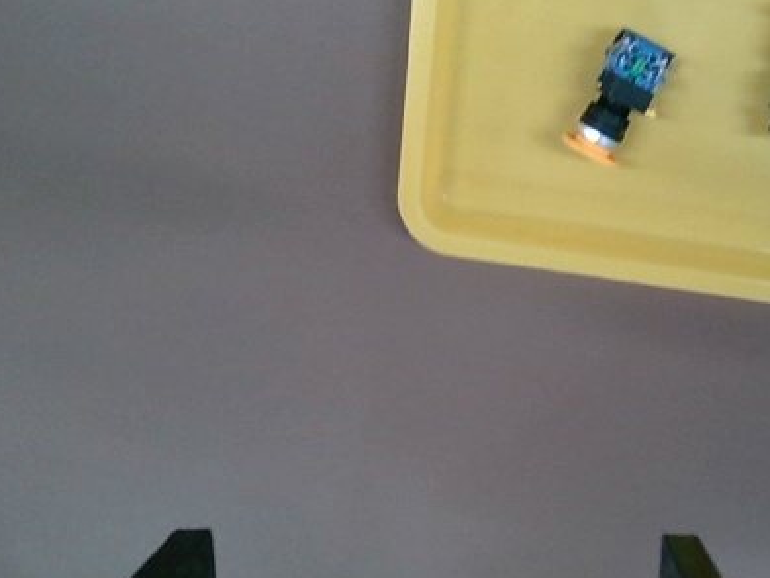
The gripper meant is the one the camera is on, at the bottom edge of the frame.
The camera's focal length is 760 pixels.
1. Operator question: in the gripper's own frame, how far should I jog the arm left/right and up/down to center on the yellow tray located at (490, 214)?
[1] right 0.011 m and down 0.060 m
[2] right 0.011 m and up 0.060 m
[2]
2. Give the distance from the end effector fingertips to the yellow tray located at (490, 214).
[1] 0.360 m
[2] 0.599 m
[1]
